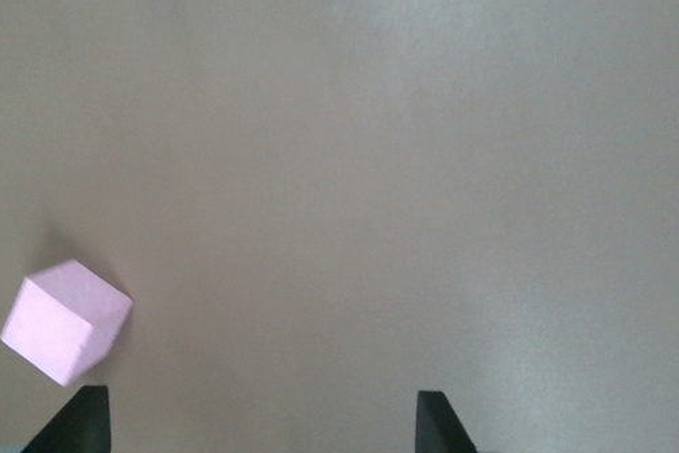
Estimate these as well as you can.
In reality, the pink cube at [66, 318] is 0.086 m wide.
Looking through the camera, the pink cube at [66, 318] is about 0.385 m away.
